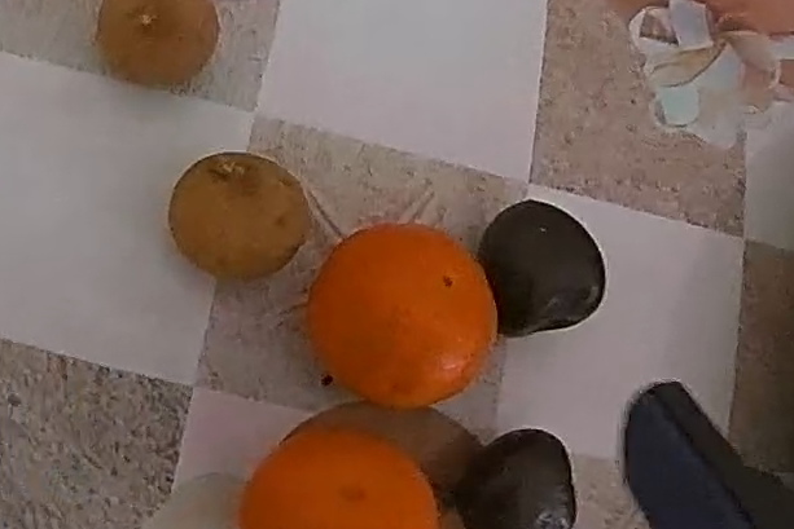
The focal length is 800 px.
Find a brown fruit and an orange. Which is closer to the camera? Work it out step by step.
Brown fruit: at (240, 211), depth ≈ 14.9 cm
Orange: at (334, 514), depth ≈ 12.8 cm
Comparison: 12.8 < 14.9
Closer: orange
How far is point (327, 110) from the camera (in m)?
0.182
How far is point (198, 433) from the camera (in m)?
0.156
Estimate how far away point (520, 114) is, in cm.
18.9
